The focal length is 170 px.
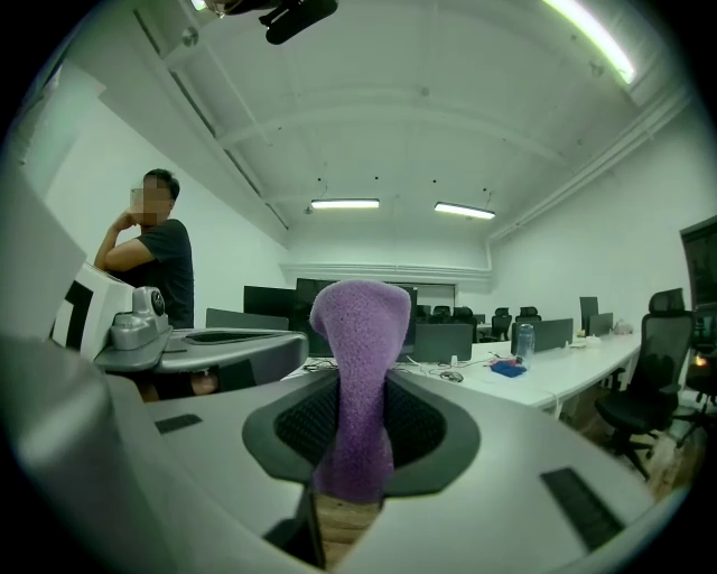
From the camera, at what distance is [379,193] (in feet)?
10.346

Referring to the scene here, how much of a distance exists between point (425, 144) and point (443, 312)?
9.251 feet

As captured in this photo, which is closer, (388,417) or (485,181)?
(388,417)

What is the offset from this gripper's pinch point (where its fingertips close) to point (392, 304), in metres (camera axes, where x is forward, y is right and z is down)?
(0.008, 0.028, -0.041)

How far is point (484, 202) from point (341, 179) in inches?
117.34

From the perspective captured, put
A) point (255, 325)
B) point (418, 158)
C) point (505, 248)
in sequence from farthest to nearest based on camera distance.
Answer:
point (505, 248) → point (418, 158) → point (255, 325)

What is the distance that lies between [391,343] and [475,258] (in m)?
4.534

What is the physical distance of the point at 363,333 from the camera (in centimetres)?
10.1

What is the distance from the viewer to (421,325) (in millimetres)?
985

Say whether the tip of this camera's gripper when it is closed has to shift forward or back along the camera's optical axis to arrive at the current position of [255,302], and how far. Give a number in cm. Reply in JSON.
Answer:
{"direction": "forward", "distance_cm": 112.6}

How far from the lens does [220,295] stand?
84.18 inches

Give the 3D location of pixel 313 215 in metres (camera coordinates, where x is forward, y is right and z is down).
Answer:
(3.992, -1.232, -1.806)

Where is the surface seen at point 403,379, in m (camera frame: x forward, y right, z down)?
(0.085, 0.023, 0.050)

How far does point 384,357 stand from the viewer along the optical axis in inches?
3.90

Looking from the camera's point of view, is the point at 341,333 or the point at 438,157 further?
the point at 438,157

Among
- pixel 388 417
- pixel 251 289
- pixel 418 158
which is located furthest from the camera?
pixel 418 158

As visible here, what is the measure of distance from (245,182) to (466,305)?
536.8 cm

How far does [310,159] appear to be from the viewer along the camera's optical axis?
242.0cm

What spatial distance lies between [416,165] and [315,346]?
10.065 ft

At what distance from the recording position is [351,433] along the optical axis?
0.083 m

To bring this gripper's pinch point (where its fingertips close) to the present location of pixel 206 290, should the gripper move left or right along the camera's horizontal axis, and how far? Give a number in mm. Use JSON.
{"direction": "left", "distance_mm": 2174}

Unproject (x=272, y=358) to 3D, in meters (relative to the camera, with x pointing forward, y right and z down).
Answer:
(0.095, -0.056, 0.044)

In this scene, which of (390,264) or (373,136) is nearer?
(373,136)

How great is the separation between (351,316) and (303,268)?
4.150 m

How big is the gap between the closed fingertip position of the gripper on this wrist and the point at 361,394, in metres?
0.021

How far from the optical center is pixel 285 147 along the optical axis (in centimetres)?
214.7

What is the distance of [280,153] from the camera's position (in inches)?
88.32
